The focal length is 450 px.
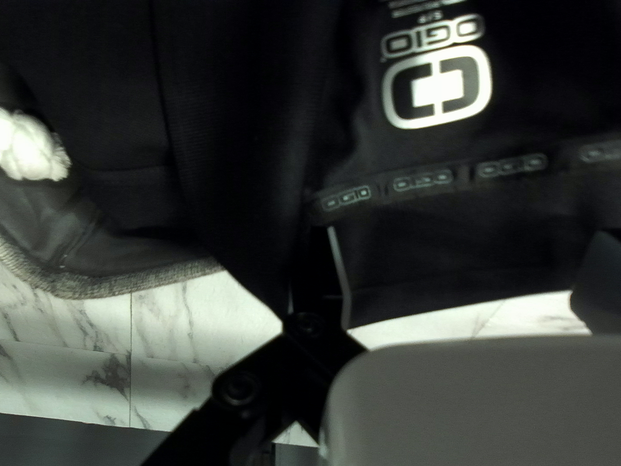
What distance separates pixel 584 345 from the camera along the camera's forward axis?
0.084 metres

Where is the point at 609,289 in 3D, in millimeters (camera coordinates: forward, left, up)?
(144, -88, -17)

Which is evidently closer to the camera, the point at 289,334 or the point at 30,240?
the point at 289,334

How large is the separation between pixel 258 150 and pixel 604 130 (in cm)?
11.7

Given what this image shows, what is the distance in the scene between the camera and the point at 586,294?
154 mm

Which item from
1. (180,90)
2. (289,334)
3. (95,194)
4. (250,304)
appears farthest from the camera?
(250,304)

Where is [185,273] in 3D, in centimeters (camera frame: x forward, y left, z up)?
(18.5, 5.2, -1.7)

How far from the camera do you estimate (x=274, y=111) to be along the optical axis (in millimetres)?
140

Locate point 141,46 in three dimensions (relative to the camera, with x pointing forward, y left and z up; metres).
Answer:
(0.146, 0.056, 0.062)

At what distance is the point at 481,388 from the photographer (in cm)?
7.4

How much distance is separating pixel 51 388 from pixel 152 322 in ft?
0.572

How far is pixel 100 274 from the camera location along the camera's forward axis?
0.190 metres

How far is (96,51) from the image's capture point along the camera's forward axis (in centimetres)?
14.6

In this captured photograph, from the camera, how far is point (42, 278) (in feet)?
0.595

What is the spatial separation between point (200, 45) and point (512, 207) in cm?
12.1

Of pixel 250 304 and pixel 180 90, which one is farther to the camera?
pixel 250 304

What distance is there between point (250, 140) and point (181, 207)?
0.155 feet

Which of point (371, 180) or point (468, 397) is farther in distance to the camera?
point (371, 180)

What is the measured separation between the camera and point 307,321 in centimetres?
10.7

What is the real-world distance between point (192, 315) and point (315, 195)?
0.266m

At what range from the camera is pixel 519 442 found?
0.216 ft

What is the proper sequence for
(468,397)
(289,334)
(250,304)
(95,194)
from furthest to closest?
(250,304) → (95,194) → (289,334) → (468,397)

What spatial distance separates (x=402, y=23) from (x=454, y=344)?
117 millimetres
